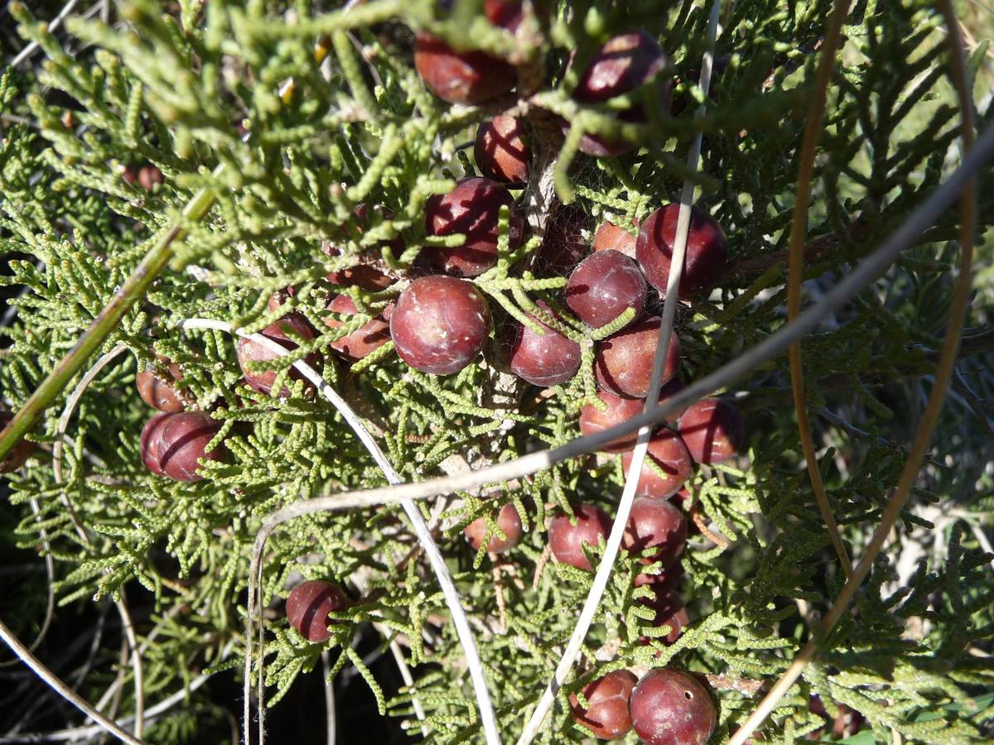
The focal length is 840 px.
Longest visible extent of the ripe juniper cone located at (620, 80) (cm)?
around 1.1 centimeters
